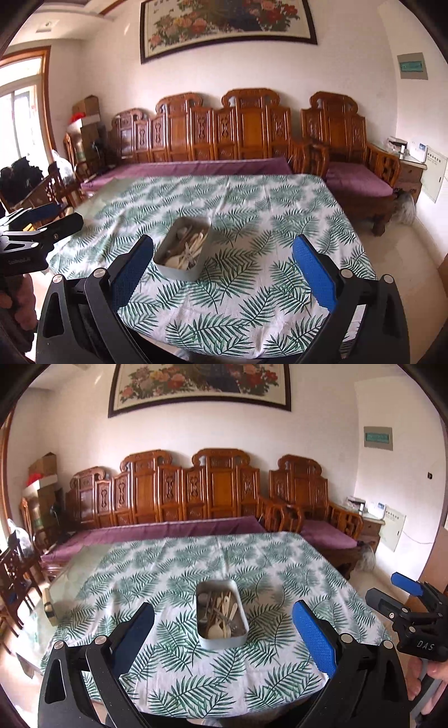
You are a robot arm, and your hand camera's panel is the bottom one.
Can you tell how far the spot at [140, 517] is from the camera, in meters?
The spot at [140, 517] sits about 1.449 meters away.
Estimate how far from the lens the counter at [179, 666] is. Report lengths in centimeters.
Estimated at 33.1 centimeters.
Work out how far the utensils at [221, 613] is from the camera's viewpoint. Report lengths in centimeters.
Close to 47.2 centimeters.
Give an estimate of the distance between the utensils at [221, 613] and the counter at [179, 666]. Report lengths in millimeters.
approx 194 millimeters
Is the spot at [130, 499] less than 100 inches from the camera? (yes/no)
yes
